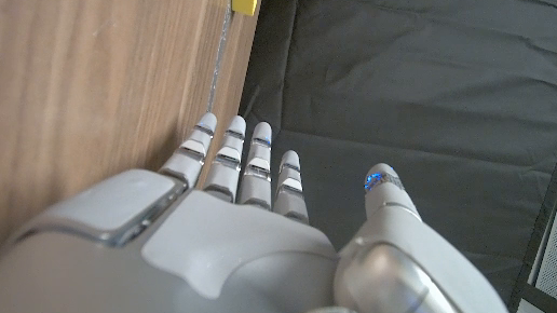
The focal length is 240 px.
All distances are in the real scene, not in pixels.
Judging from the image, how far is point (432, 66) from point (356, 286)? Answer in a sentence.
From point (432, 66) to point (356, 286) it is 64.5 centimeters.
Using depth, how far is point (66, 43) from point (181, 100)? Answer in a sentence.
The real-world distance between point (66, 43) and point (181, 100) is approximately 11.3 centimeters.
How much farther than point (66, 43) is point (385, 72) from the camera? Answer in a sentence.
Behind point (66, 43), at a greater camera distance, sits point (385, 72), by 47.0 centimeters.
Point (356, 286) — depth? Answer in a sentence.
The range from the camera to point (356, 286) is 5.6 centimeters.
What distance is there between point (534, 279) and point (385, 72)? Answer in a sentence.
Between point (534, 279) and point (385, 72), the distance is 140.8 centimeters.
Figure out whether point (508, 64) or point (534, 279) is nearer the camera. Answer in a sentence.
Measured from the camera, the closer of point (534, 279) and point (508, 64) is point (508, 64).
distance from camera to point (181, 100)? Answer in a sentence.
The image puts point (181, 100) at a depth of 19.3 centimeters.
